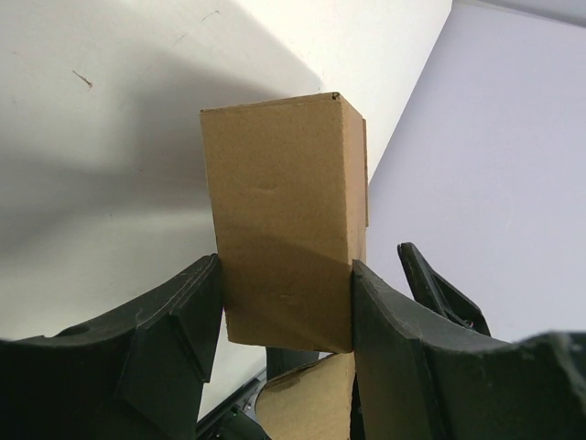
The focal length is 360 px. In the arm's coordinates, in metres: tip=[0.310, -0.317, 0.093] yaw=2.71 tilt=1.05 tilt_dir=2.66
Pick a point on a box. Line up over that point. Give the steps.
Box: pixel (284, 211)
Where the gripper would land: (138, 183)
Error right in the image: about 0.001 m
Error up in the image: about 0.031 m, ignoring height (the point only appears below the landing spot because of the viewpoint)
Image right, in the arm's axes = (cos(yaw), sin(yaw)) = (cos(2.71), sin(2.71)) = (-0.908, 0.418)
Image up, in the arm's axes = (-sin(yaw), cos(yaw)) = (-0.418, -0.908)
Move = error right * image right + error up * image up = 0.001 * (-0.908, 0.418) + 0.031 * (-0.418, -0.908) = (-0.014, -0.028) m
Target = tip + move = (0.310, -0.317) + (-0.014, -0.028) = (0.296, -0.345) m
Distance to move = sqrt((-0.014)^2 + (-0.028)^2) = 0.031 m
Already lined up (within 0.02 m)? 0.031 >= 0.02, so no
